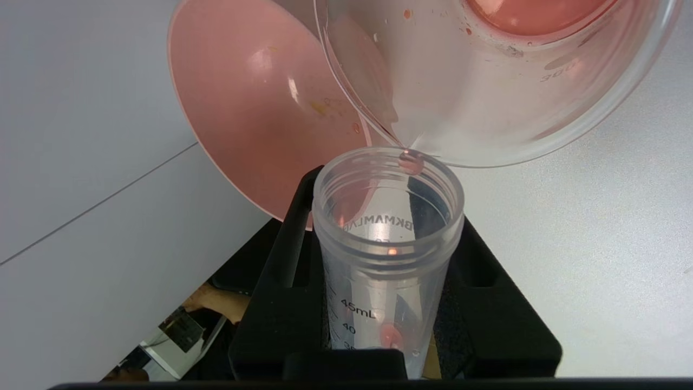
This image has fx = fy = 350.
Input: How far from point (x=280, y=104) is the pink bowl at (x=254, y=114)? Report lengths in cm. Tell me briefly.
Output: Between the pink bowl at (x=254, y=114) and point (x=280, y=104), the distance is 2.1cm.
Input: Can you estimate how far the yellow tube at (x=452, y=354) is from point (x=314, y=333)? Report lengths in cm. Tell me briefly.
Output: I don't see the yellow tube anywhere in the frame.
